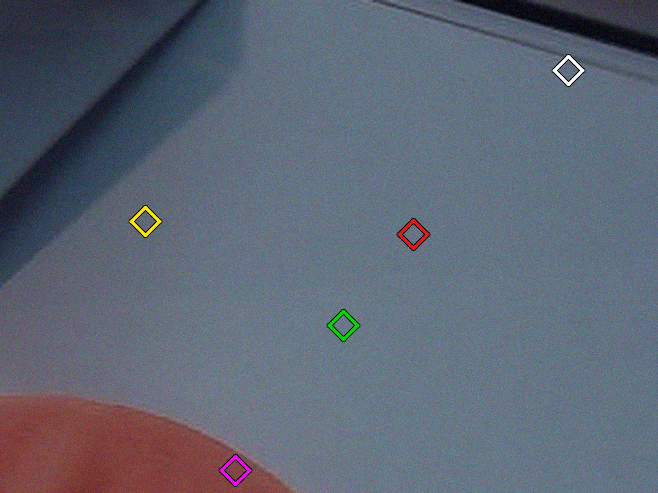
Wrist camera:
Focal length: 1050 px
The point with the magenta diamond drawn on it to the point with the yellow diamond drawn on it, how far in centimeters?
11.4 cm
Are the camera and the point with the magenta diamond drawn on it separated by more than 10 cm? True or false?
true
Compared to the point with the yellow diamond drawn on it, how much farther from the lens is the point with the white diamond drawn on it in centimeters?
7.2 cm
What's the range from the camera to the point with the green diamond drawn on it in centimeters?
34.3 cm
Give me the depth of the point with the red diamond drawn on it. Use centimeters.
37.2 cm
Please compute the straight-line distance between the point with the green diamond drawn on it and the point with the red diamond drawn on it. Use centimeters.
4.8 cm
